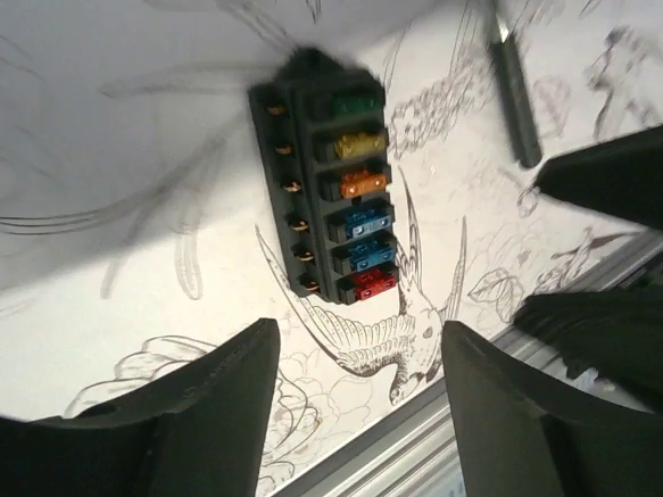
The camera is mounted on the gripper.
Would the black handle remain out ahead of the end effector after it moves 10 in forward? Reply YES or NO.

NO

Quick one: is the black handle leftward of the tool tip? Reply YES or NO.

NO

